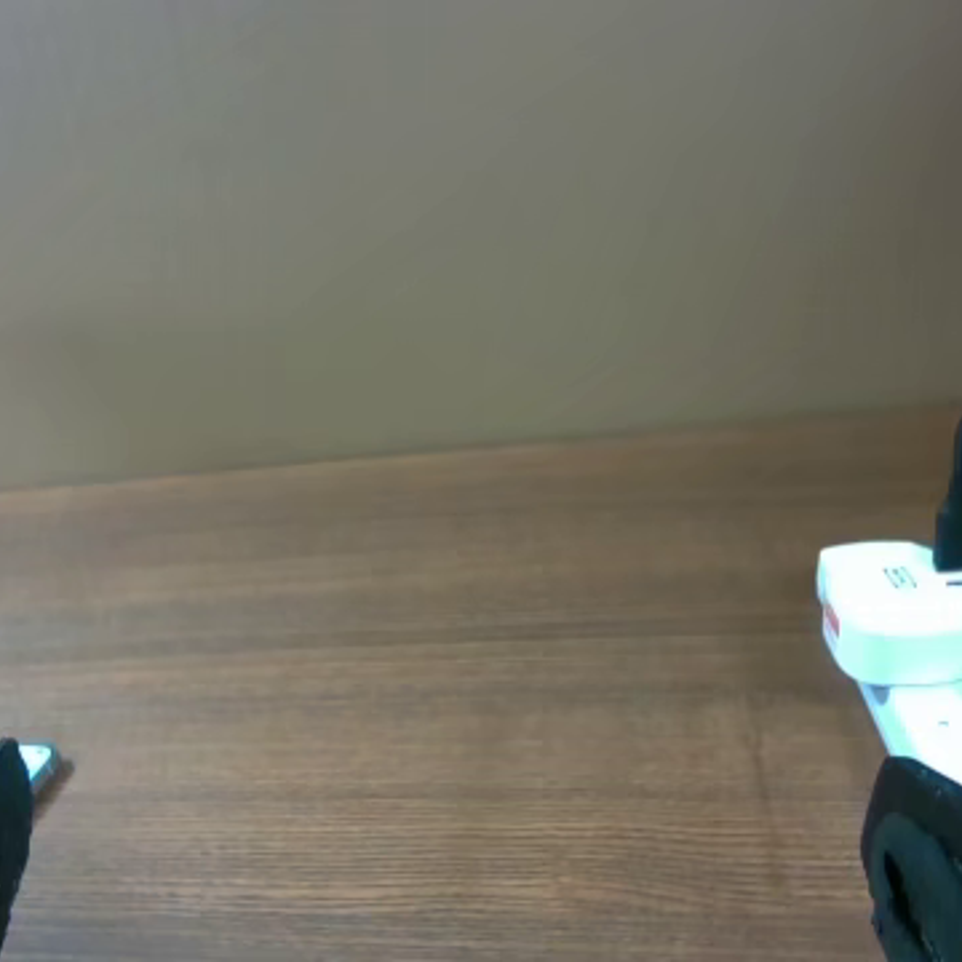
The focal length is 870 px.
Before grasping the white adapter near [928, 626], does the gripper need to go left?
No.
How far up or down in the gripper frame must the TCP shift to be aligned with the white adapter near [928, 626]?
10.4 cm down.
